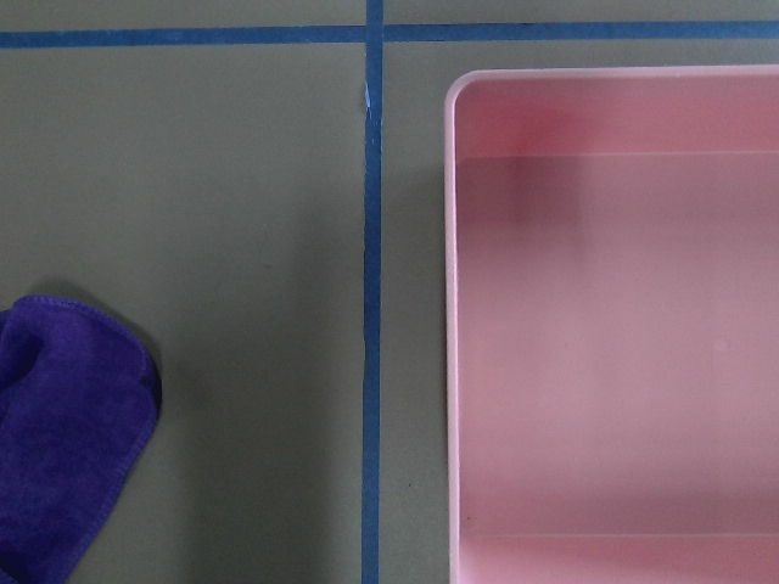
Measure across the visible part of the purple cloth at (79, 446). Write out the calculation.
True size ≈ 15.4 cm
Opposite edges: (79, 303), (79, 557)
Apparent size = 557 - 303 = 254 px
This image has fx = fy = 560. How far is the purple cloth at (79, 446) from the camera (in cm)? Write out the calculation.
Distance = focal length · true size / apparent size = 560 · 15.4 / 254 = 34.0 cm
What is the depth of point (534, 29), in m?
0.34
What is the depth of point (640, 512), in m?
0.33
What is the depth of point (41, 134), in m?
0.35
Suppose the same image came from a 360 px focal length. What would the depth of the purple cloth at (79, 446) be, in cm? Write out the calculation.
Distance = focal length · true size / apparent size = 360 · 15.4 / 254 = 21.8 cm
